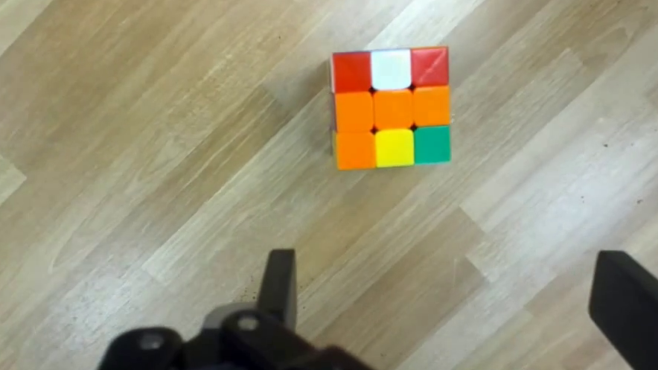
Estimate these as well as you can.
Input: Give the depth of the surface at <126, 346> relative to the camera. Measure in centimeters. Roughly is fine. Leave out the unit.
Output: 10
Input: Is it the case that the cube located at <393, 109> is closer to the camera than the surface at <107, 287>?
Output: Yes
Input: What is the direct line distance between the surface at <107, 287> and the cube located at <393, 109>? Measure in centimeters. Roughly is fine. Leave out the unit.
Output: 21
Input: For this image, determine the depth of the surface at <454, 124>. Measure in centimeters. Roughly is fine. Leave out the unit.
Output: 33
Input: Are the camera and the surface at <429, 8> separated by more than 60 cm?
Output: No
Input: How much distance separates the camera from the surface at <126, 161>? Measure in centimeters. Roughly is fine. Leave out the unit.
Output: 32
Input: Compute the norm of the vector from the surface at <429, 8> to the surface at <81, 39>. Measure in centimeters. Roughly is fine. Leave out the unit.
Output: 19
